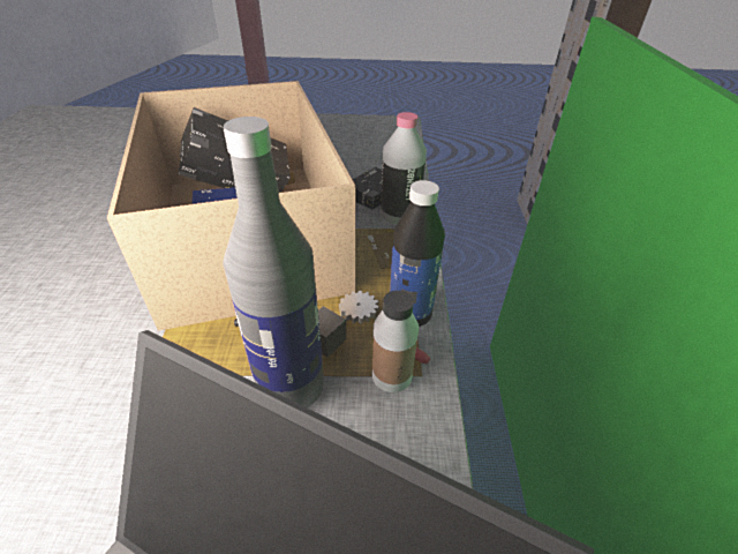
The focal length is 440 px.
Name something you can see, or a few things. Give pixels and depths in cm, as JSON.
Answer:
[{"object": "gear", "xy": [359, 307], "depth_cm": 57.6}, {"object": "bottle", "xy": [401, 167], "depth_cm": 67.4}, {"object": "cube", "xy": [331, 330], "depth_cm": 51.0}]

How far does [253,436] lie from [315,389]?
18.2cm

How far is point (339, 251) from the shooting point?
1.824 ft

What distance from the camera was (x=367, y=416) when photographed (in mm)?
470

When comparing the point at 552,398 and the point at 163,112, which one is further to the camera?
the point at 552,398

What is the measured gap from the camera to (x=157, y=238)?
47.1 centimetres

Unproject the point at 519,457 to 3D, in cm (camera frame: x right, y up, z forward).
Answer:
(45.8, -55.0, 132.6)

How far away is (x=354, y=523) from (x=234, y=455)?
0.306 ft

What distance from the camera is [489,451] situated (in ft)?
4.539

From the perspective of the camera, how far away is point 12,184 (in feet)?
2.697

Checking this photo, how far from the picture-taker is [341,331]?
1.734ft

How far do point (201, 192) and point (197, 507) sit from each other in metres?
0.501

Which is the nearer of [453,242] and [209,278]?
[209,278]

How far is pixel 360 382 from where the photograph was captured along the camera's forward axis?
50.2cm

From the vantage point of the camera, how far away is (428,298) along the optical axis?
1.761 feet

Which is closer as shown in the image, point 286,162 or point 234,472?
point 234,472

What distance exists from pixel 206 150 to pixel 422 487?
590 millimetres

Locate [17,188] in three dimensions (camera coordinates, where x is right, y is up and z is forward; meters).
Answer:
(-0.653, 0.164, 0.810)
